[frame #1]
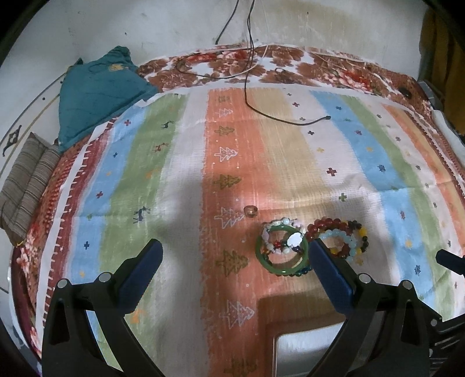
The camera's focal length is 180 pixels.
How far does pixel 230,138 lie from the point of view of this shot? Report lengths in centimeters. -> 35.5 cm.
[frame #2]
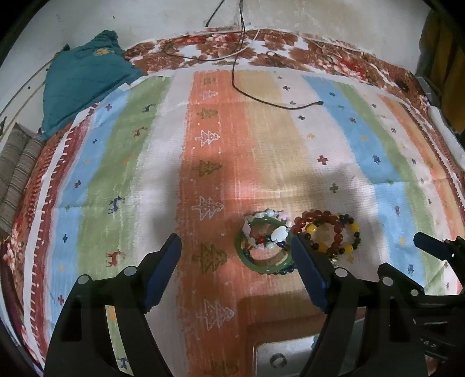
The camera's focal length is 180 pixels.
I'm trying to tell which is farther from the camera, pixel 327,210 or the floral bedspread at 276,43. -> The floral bedspread at 276,43.
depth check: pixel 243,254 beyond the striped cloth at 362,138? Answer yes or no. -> No.
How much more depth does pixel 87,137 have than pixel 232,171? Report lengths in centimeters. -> 5.0 cm.
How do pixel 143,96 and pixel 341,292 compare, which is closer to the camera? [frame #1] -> Pixel 341,292.
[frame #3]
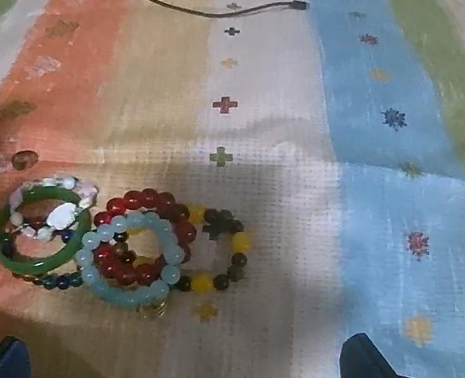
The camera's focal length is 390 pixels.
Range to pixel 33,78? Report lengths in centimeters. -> 34.6 cm.
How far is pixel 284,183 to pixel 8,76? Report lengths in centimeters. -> 30.1 cm.
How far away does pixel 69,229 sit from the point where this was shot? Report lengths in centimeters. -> 25.4 cm.
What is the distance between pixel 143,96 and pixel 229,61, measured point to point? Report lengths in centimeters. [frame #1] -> 36.7 cm.
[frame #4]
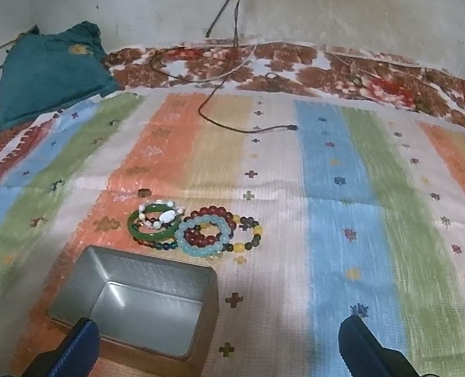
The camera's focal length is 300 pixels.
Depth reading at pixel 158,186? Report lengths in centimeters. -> 46.4 cm.
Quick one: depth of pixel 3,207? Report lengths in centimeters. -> 44.2 cm.
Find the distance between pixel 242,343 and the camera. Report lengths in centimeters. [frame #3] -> 21.4 cm.
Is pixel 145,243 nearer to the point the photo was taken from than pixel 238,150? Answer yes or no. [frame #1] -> Yes.
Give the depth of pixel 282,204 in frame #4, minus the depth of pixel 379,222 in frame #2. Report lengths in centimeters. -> 20.2 cm.
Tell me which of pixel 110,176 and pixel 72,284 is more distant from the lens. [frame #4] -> Pixel 110,176.
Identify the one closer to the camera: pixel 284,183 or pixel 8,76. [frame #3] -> Pixel 284,183.
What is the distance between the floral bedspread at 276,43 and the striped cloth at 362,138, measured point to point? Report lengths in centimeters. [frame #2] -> 53.5 cm.
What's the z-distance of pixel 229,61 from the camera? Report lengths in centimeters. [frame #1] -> 58.7 cm.
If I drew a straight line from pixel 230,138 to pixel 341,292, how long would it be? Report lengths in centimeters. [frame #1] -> 33.7 cm.
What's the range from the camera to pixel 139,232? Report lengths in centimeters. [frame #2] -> 21.4 cm.
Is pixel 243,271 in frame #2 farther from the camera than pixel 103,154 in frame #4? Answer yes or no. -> No.
